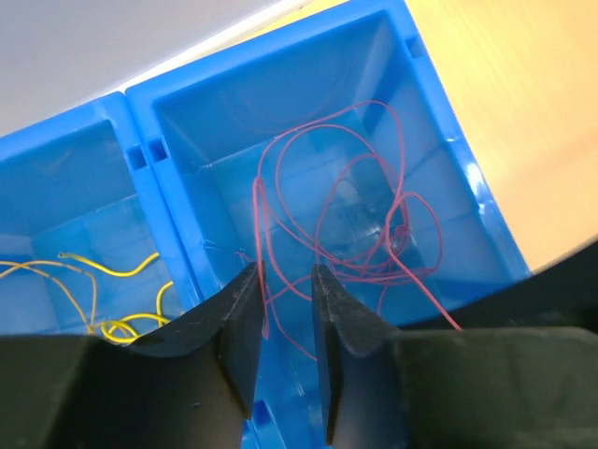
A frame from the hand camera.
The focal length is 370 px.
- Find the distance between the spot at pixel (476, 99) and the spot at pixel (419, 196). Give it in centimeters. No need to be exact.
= 12
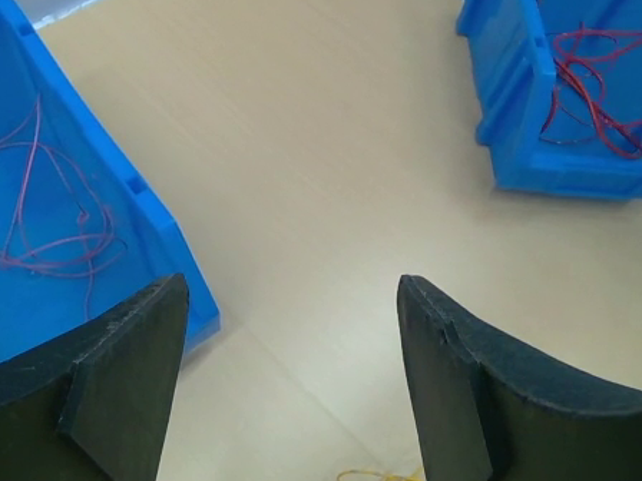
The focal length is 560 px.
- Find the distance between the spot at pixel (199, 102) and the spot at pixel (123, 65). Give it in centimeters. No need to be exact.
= 8
